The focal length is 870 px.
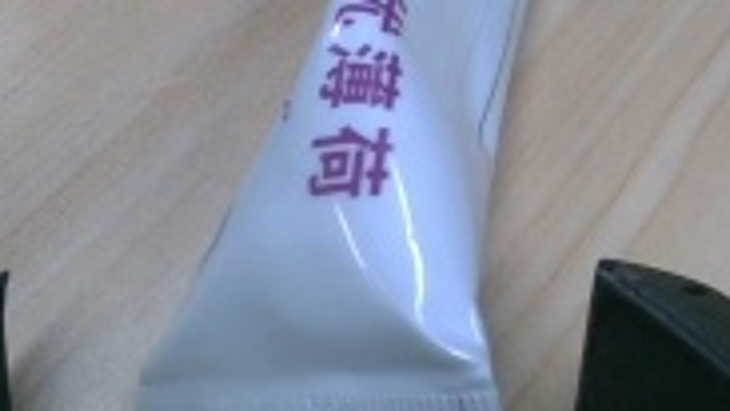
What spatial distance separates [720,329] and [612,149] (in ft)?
0.196

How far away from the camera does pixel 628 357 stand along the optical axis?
3.45 inches

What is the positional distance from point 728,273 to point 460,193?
0.055 metres

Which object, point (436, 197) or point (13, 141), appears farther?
point (13, 141)

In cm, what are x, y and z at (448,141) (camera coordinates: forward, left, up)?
(9.4, -0.8, 0.7)

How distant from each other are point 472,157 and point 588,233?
0.111 feet

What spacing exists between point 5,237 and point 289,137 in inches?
1.87

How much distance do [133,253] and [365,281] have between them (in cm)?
4.4

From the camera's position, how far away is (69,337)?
0.351ft

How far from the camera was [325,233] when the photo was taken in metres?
0.086

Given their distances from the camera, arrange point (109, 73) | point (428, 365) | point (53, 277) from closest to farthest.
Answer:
point (428, 365) < point (53, 277) < point (109, 73)

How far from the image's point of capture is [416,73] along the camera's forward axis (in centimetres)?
9.6

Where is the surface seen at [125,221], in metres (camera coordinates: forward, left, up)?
(0.118, 0.034, -0.002)

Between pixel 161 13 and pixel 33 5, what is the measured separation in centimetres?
2.1

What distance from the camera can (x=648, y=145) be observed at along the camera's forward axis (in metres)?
0.139

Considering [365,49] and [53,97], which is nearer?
[365,49]

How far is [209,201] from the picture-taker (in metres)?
0.122

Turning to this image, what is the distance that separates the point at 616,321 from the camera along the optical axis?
89mm

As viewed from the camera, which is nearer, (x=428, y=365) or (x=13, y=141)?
(x=428, y=365)

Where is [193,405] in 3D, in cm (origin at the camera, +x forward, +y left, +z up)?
(9.6, 2.0, -2.3)

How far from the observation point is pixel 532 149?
0.136m

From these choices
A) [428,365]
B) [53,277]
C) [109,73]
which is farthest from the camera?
[109,73]

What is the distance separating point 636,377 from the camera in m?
0.086
